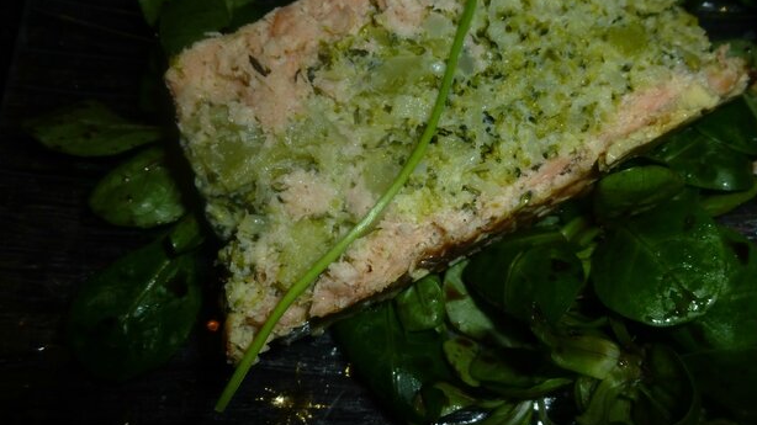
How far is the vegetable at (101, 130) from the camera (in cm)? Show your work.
Edge pixels: (25, 129), (160, 130)
True span ≈ 4.0 cm
Apparent span = sqrt((160 - 25)^2 + (130 - 129)^2) = 135 px
Focal length ≈ 710 px
Distance = focal length * true span / apparent span = 710 * 4.0 / 135 = 21.0 cm
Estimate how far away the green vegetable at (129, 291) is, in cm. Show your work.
Edge pixels: (68, 345), (204, 256)
True span ≈ 4.3 cm
Apparent span = sqrt((204 - 68)^2 + (345 - 256)^2) = 163 px
Distance = focal length * true span / apparent span = 710 * 4.3 / 163 = 18.7 cm
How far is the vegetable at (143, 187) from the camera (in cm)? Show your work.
Edge pixels: (91, 210), (175, 177)
True span ≈ 2.6 cm
Apparent span = sqrt((175 - 91)^2 + (210 - 177)^2) = 90 px
Distance = focal length * true span / apparent span = 710 * 2.6 / 90 = 20.5 cm
